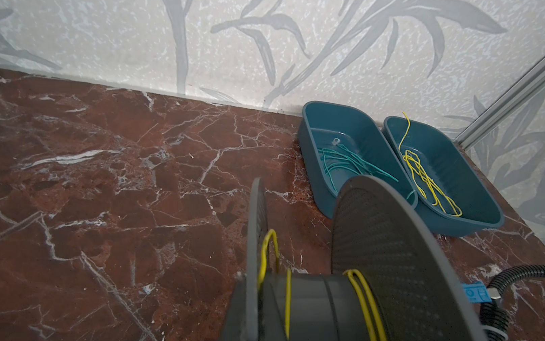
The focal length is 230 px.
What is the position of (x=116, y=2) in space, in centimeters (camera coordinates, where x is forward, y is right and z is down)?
(37.7, -27.8, -27.9)

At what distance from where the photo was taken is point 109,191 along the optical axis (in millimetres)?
309

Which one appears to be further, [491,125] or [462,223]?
[491,125]

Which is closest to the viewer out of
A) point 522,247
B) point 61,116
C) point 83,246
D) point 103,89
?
point 83,246

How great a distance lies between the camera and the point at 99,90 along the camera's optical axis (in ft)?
1.38

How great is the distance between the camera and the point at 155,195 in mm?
326

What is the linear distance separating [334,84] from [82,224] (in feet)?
1.79

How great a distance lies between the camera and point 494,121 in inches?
26.21

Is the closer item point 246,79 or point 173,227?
point 173,227

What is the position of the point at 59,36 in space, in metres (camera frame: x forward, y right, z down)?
(0.397, -0.409, -0.241)

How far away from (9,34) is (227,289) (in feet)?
1.92

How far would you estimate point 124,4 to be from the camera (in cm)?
38.1

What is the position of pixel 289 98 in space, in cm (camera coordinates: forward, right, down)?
(56.7, 4.1, -16.8)

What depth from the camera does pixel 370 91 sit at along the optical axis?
586 millimetres

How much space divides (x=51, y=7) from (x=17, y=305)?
447 mm

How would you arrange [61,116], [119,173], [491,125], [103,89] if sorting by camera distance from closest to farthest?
[119,173] → [61,116] → [103,89] → [491,125]

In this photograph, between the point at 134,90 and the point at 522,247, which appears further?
the point at 522,247

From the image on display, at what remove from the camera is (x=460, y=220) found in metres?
0.39

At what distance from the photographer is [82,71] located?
0.45 metres

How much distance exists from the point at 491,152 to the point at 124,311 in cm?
90.0

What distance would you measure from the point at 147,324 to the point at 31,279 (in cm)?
13.5

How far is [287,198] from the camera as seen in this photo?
39.5 cm

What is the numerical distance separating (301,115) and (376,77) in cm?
19.2
